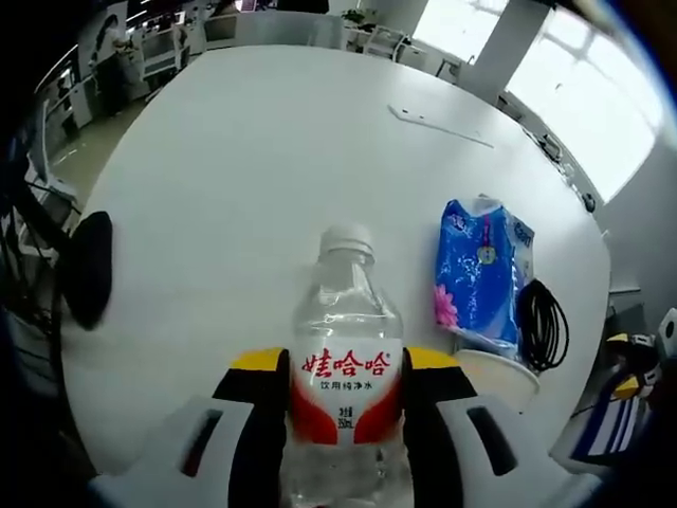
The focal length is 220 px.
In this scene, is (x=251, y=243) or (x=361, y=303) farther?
(x=251, y=243)

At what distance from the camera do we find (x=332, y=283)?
9.9cm

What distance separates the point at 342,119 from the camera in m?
0.266

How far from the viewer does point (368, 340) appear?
0.083 metres

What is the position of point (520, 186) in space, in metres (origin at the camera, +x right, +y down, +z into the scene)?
(0.369, -0.137, 0.347)

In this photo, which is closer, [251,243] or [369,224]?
[251,243]

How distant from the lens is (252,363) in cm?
8.5

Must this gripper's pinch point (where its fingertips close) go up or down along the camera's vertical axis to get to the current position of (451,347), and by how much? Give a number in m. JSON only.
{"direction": "down", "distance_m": 0.024}

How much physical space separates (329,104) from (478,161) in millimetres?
272

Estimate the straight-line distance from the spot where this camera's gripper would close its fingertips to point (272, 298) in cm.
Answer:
5.0

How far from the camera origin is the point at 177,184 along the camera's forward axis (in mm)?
157

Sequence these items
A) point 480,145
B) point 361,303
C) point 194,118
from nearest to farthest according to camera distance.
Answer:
point 361,303
point 194,118
point 480,145

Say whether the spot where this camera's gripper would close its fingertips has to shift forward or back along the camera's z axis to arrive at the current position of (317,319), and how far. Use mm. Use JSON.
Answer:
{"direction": "back", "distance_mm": 34}

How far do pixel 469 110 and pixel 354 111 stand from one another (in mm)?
521

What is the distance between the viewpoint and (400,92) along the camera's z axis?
1.326 feet

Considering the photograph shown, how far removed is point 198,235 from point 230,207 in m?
0.034

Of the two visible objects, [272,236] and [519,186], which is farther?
[519,186]

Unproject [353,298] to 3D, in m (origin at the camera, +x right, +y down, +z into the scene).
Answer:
(0.004, 0.020, 0.094)

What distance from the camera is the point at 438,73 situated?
6.878 ft

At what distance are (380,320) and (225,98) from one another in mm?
361

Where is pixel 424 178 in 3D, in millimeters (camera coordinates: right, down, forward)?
(93, -87, 241)

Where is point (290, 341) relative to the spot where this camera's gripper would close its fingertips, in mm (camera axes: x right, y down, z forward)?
(-31, 4, 2)

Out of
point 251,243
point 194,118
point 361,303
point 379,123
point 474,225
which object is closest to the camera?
point 361,303

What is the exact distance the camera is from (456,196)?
0.242 m

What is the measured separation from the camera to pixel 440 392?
0.064 meters

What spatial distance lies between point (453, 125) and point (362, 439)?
1.704 feet
